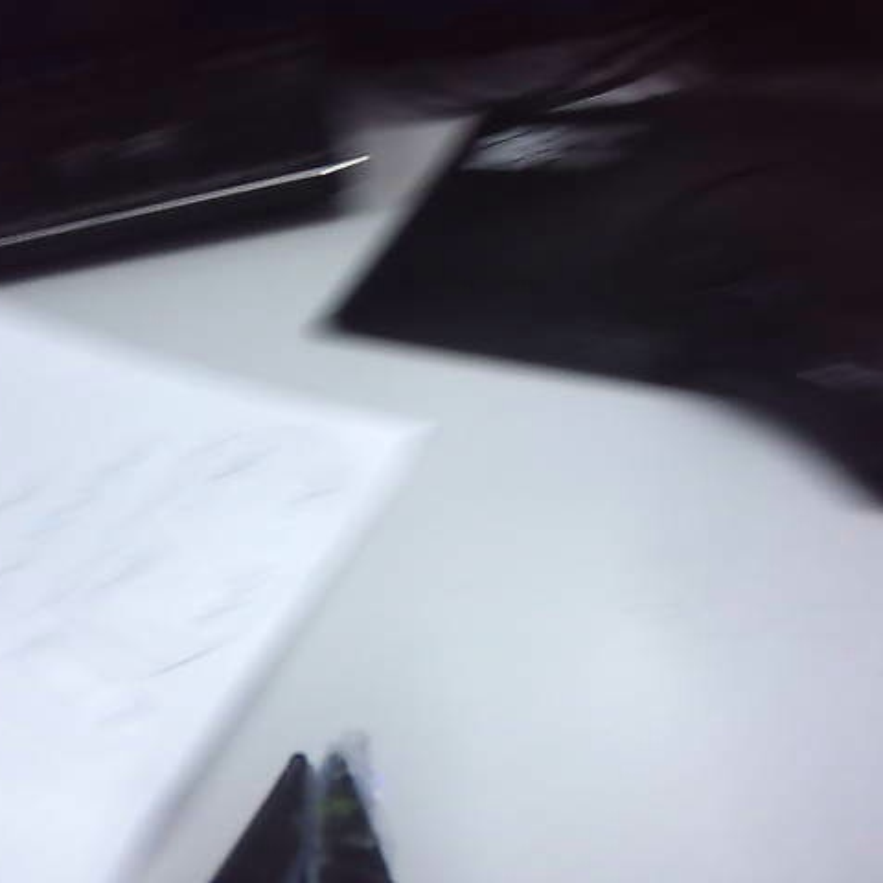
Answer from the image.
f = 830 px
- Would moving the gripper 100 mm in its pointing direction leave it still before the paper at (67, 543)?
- yes
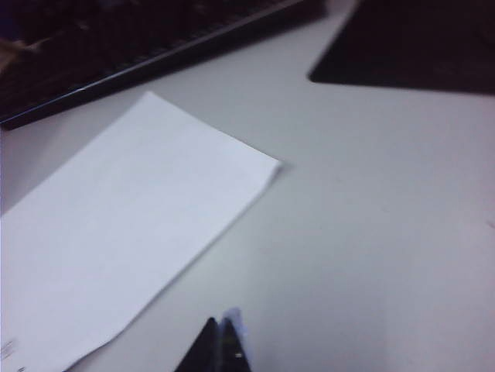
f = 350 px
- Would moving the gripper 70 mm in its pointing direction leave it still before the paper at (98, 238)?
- yes
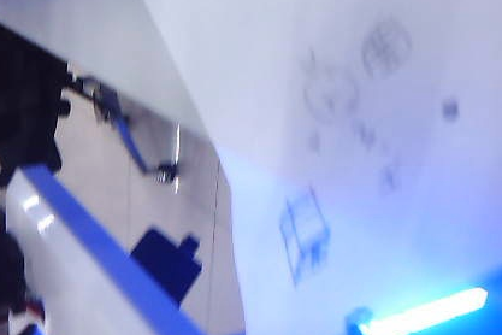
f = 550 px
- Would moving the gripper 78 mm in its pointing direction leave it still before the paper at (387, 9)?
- no
